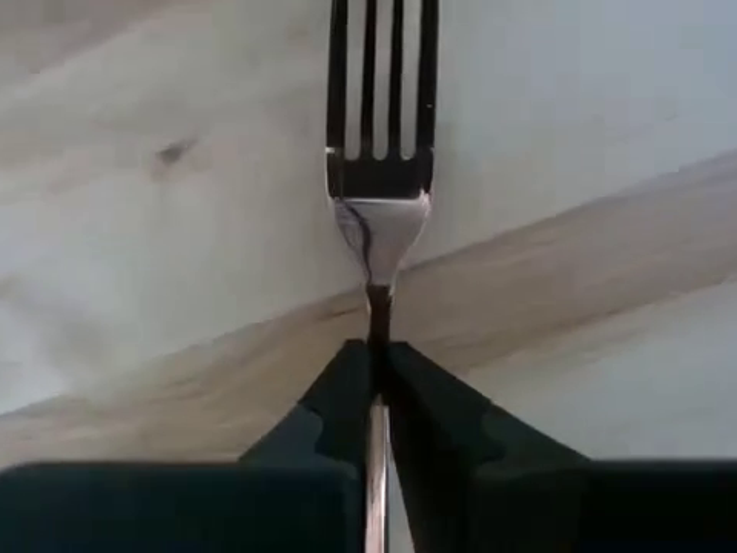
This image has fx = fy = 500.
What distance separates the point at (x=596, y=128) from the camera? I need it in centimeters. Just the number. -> 11.2
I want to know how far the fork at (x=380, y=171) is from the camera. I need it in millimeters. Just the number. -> 100
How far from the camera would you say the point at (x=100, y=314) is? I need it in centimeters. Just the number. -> 11.0
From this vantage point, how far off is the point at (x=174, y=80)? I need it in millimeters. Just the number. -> 104
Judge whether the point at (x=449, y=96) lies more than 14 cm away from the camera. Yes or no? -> no
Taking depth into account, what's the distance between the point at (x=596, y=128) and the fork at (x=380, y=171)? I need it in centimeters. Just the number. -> 5.0
